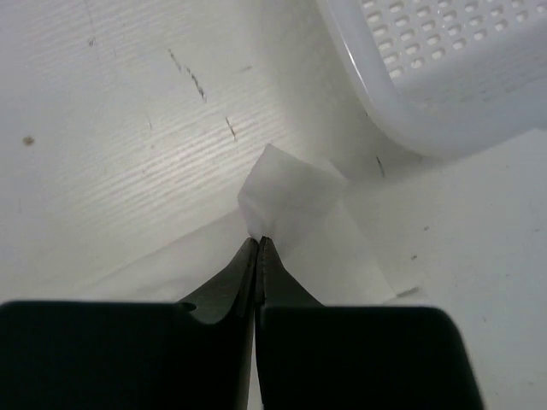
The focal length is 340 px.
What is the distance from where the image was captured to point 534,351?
0.821ft

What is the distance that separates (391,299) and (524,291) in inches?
4.05

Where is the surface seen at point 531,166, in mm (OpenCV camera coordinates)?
(185, -31, 238)

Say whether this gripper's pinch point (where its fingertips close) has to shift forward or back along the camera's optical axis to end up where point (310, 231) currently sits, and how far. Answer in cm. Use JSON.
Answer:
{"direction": "forward", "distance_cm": 7.8}

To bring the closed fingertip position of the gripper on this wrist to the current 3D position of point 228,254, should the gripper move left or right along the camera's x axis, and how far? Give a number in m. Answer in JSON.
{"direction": "left", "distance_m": 0.024}

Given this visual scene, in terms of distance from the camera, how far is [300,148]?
0.729 feet

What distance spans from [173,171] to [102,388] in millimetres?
198

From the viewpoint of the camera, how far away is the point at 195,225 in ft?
0.724

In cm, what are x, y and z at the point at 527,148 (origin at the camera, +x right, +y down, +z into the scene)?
(18.2, -4.4, 23.7)

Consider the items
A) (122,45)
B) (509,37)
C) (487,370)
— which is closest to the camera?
(122,45)

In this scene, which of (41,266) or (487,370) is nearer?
(41,266)

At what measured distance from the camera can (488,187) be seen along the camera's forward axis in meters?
0.236

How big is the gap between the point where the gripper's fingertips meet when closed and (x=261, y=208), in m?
0.074

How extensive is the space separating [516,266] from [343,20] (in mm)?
213

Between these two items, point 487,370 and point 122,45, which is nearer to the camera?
point 122,45

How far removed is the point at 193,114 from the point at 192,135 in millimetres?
13

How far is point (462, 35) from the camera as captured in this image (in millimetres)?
224

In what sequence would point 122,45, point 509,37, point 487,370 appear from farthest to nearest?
point 487,370 → point 509,37 → point 122,45

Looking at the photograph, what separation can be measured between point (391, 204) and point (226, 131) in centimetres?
12.2

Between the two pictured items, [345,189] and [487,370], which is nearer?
[345,189]

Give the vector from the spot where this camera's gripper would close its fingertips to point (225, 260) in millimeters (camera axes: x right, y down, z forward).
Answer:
(-26, 17, 75)

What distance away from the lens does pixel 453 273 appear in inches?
9.43

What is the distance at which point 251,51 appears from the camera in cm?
21.5

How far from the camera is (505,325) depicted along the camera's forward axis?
246mm

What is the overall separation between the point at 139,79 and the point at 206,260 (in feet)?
0.406

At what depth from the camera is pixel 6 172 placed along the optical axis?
208mm

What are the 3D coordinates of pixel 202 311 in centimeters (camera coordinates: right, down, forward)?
(-1.5, 2.2, 7.1)
